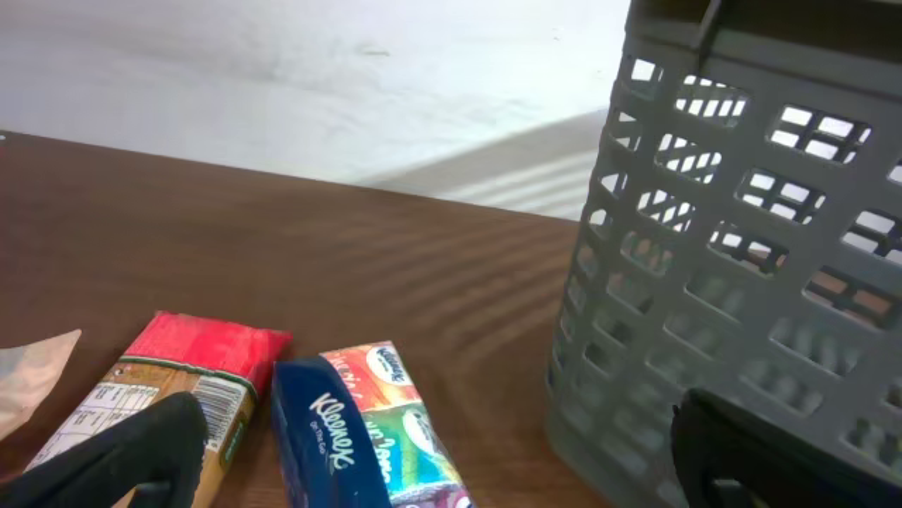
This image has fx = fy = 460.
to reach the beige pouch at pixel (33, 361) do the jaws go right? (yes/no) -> No
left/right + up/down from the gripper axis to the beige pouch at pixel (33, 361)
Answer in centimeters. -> 23.9cm to the left and 9.7cm down
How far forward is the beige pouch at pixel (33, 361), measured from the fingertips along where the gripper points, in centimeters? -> 13.4cm
